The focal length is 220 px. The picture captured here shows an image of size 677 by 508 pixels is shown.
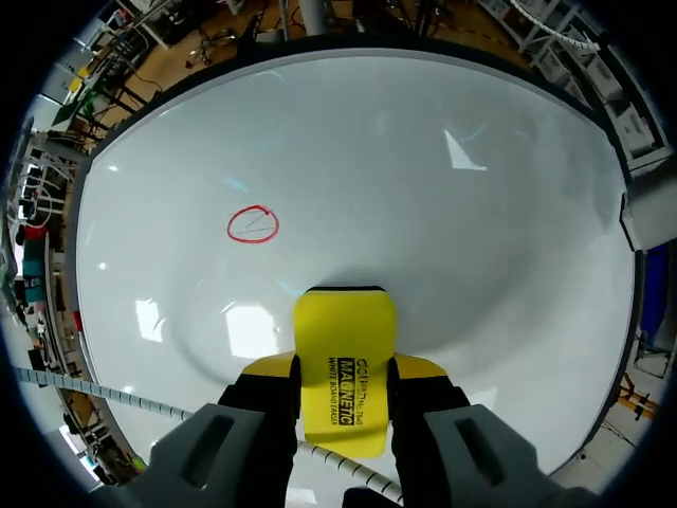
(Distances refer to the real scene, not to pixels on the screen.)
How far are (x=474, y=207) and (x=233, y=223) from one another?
0.512 ft

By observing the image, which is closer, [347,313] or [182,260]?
[347,313]

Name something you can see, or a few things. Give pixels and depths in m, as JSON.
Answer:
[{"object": "hand-drawn red circle", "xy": [252, 224], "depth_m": 0.131}, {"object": "yellow rectangular magnetic eraser", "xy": [344, 339], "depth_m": 0.096}, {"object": "glossy white whiteboard", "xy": [487, 212], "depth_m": 0.122}]

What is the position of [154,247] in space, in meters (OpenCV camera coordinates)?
(-0.159, -0.010, 0.138)

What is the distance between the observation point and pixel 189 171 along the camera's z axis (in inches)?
5.37

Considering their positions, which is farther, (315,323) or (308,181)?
(308,181)

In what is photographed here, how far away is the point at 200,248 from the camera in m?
0.134

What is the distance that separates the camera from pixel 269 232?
0.130 meters

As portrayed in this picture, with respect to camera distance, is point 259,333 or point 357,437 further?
point 259,333

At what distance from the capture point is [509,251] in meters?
0.120

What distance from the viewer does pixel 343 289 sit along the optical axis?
0.106m

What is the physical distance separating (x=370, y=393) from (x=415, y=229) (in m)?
0.092

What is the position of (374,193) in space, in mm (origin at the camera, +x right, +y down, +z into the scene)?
(18, -39, 127)

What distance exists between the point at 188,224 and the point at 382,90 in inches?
6.82

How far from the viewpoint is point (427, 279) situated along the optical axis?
0.124m

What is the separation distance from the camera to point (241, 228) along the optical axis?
0.132 metres

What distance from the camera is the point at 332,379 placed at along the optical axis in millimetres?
92

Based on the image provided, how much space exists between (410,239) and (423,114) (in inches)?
3.58
